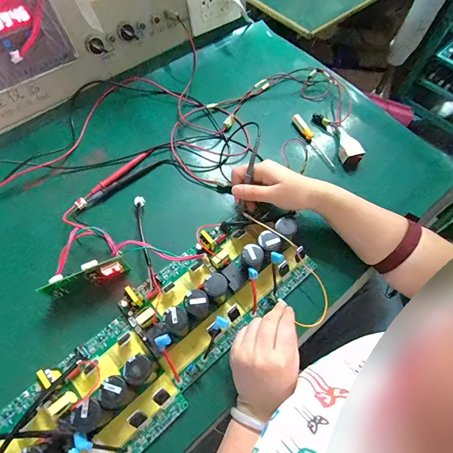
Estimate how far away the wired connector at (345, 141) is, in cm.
52.5
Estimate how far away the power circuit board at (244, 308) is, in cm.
39.4
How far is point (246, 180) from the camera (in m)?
0.41
